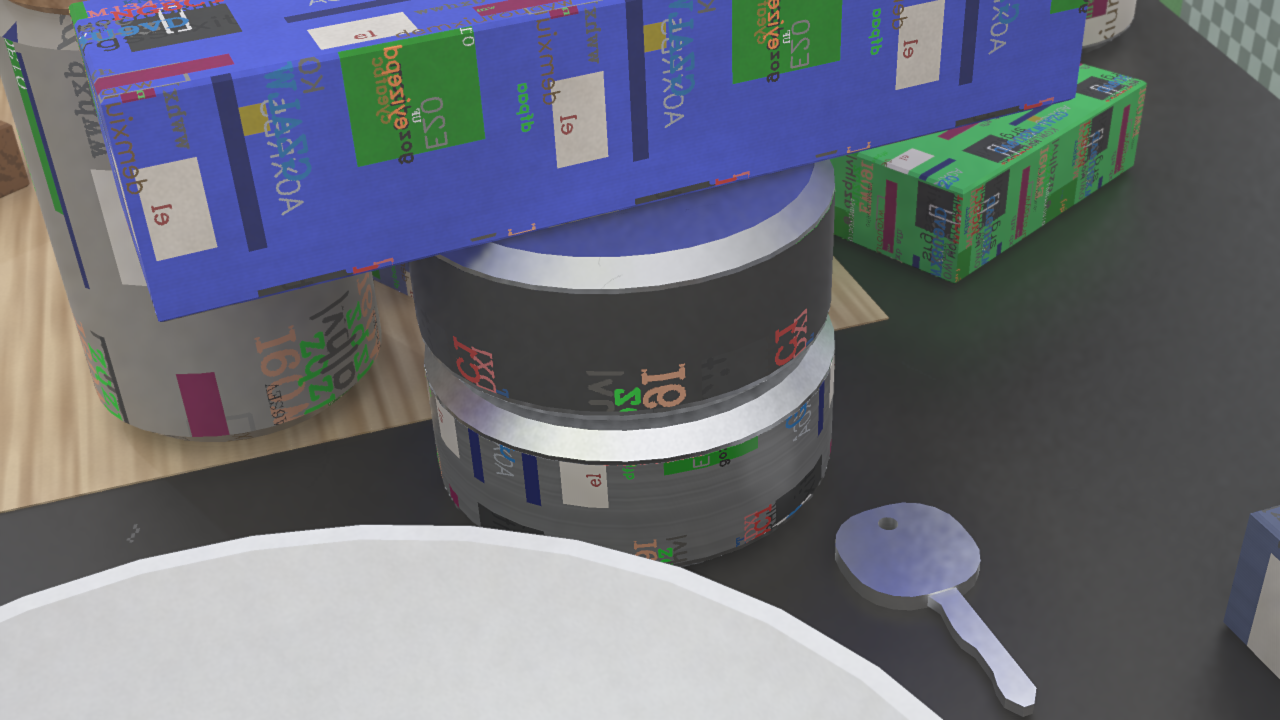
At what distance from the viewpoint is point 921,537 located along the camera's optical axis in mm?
290

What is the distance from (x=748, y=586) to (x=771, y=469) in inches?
0.93

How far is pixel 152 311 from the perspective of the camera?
0.306 m

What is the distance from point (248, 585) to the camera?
0.645 ft

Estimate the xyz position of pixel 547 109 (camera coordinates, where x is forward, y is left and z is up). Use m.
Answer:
(0.250, 0.016, 0.043)

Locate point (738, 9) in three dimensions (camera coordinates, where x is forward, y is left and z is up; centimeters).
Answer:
(25.5, -1.7, 6.1)

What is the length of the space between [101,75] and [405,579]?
9.4 cm

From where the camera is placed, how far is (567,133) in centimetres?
25.4

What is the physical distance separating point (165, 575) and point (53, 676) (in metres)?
0.019

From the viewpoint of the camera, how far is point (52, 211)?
0.303 meters

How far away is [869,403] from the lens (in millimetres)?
335

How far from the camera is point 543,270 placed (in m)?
0.255

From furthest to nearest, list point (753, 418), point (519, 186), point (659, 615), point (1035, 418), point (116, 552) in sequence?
point (1035, 418)
point (116, 552)
point (753, 418)
point (519, 186)
point (659, 615)

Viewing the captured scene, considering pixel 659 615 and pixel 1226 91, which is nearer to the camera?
pixel 659 615

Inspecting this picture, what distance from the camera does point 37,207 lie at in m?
0.433

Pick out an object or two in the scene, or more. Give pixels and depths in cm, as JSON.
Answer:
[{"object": "box", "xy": [507, 114], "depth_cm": 24.7}]

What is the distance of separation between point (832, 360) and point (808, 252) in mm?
33

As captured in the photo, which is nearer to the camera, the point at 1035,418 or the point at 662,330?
the point at 662,330
